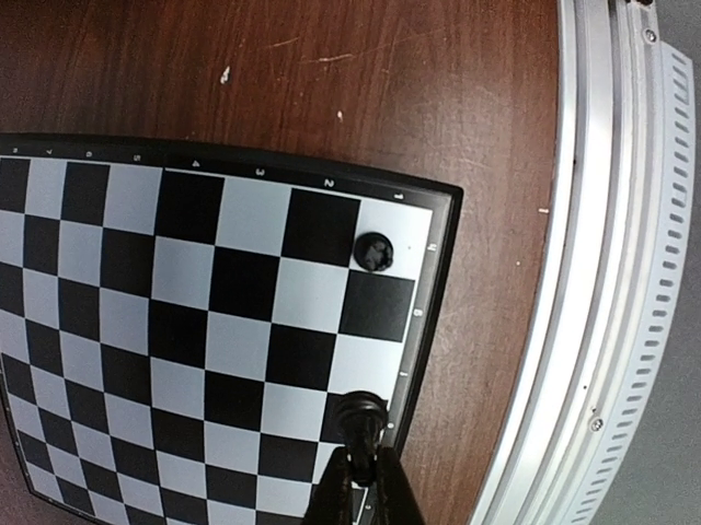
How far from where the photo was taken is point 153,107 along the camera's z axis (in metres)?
0.161

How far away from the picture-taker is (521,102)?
173 millimetres

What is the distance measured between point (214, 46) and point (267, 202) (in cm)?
9.4

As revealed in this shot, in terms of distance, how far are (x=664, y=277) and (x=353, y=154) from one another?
0.222m

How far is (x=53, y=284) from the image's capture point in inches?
6.18

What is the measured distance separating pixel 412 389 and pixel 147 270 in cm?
14.5

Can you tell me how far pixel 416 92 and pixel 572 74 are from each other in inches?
3.90

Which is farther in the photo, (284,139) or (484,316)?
(484,316)

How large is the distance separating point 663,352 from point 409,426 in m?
0.201

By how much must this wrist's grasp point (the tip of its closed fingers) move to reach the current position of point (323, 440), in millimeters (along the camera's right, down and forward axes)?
(-20, 35, 88)

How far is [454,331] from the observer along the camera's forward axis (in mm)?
193

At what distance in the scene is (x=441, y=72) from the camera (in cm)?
16.8

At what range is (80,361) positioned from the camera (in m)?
0.166

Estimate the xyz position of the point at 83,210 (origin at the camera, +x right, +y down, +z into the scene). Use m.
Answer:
(-0.143, -0.033, 0.152)

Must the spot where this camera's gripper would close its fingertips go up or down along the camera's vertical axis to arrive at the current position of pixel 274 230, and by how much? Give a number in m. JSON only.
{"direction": "up", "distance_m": 0.072}

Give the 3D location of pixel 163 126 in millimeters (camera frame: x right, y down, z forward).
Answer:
(-102, -77, 163)

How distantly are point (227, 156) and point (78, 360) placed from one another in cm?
14.5

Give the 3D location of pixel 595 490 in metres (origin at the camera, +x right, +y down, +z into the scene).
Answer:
(0.192, 0.177, 0.223)

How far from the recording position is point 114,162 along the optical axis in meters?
0.150

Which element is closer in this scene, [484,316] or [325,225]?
[325,225]

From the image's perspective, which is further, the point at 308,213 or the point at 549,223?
the point at 549,223

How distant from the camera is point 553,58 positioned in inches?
6.65

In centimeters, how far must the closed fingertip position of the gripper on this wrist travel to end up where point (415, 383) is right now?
9.0

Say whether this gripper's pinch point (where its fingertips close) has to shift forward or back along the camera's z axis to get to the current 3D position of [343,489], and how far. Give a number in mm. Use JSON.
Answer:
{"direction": "back", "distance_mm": 22}

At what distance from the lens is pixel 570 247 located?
189mm
